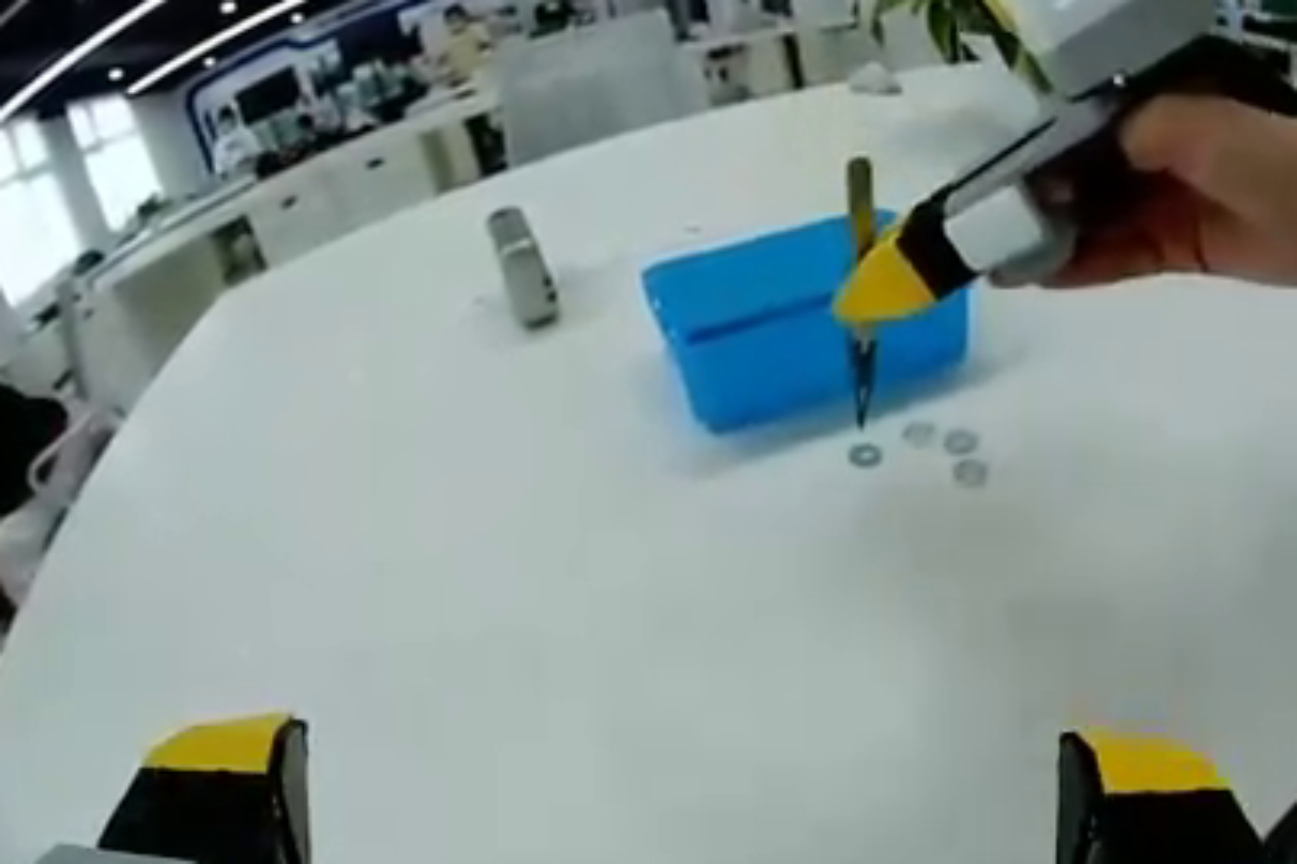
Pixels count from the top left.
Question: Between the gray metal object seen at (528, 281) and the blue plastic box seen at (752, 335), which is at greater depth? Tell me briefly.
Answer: That's the gray metal object.

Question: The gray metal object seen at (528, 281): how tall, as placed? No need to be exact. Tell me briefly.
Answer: I'd say 7 centimeters.

